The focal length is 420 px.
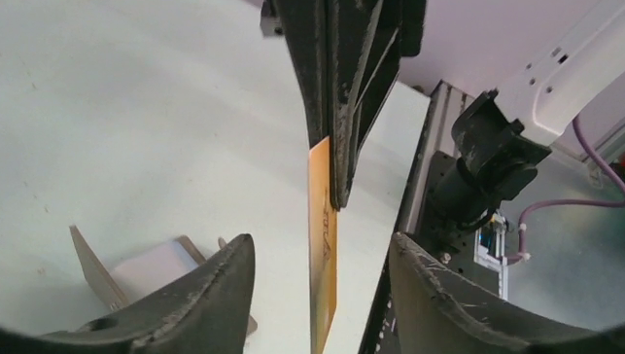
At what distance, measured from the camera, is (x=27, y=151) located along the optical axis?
0.376m

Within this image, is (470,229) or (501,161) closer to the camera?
(501,161)

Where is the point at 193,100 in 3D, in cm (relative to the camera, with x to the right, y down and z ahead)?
(-13.7, -8.8, 49.2)

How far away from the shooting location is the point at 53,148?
38.7 cm

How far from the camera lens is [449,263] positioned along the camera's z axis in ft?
1.442

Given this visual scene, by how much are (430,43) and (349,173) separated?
61.3 centimetres

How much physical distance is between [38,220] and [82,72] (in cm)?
19.8

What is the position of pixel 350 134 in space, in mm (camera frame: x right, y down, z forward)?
(15, -16, 164)

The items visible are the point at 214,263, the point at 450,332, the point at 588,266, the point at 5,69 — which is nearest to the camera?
the point at 450,332

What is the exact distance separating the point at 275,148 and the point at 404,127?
214 millimetres

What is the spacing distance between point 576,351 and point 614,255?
656 mm

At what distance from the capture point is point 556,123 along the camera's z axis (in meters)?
0.370

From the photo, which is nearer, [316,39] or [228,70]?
[316,39]

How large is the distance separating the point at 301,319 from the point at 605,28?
13.38 inches

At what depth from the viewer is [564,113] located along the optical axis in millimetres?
364

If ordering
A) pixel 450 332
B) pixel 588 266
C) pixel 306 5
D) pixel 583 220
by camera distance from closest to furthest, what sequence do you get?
pixel 450 332 < pixel 306 5 < pixel 588 266 < pixel 583 220

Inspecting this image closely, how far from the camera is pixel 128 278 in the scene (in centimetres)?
32.2

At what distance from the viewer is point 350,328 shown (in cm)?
36.1

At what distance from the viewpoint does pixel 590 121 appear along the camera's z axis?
68.2 cm

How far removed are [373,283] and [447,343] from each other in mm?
335

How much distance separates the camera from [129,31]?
21.27 inches

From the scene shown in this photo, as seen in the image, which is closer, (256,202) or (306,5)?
(306,5)

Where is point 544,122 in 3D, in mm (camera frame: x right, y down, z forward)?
(210, -49, 370)
